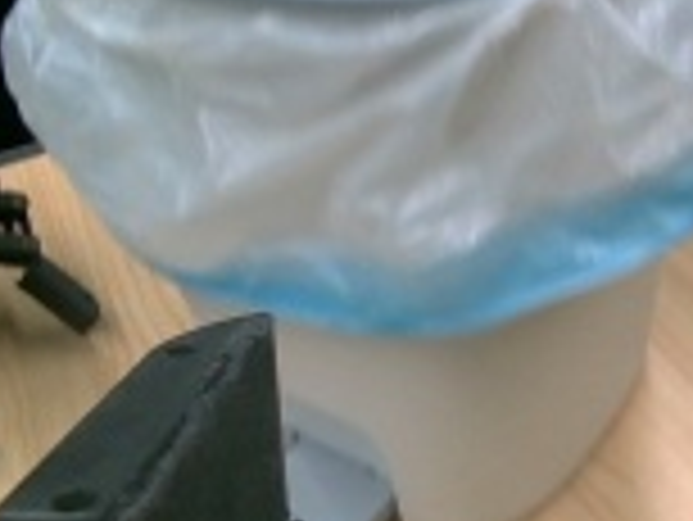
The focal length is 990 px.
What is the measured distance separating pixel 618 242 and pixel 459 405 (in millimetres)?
101

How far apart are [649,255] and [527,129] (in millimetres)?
46

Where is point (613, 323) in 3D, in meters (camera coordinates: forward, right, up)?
(0.354, 0.099, -0.023)

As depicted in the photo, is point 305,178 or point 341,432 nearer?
point 305,178

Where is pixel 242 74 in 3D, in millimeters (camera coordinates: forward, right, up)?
(246, -24, 44)

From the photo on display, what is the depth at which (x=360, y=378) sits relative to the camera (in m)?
0.329

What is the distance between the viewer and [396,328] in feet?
0.901

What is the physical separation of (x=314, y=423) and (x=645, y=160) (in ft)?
0.637

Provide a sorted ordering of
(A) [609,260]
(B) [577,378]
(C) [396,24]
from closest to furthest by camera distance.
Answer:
(C) [396,24] → (A) [609,260] → (B) [577,378]

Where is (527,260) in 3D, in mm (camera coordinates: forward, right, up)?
(253, 47, 0)

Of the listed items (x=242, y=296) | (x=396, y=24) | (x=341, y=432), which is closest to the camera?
(x=396, y=24)

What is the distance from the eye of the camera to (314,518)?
374 mm

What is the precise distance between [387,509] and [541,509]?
67 mm

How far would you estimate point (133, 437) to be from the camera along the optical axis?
0.075 m

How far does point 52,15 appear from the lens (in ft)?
0.947

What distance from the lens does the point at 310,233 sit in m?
0.272

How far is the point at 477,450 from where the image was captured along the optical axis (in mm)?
348

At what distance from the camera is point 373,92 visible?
0.775 ft

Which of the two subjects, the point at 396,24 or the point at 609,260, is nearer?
the point at 396,24

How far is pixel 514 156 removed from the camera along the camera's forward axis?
241mm

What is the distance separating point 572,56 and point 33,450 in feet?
1.075

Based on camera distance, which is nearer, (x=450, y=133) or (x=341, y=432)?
(x=450, y=133)

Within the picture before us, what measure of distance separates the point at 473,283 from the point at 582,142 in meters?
0.047
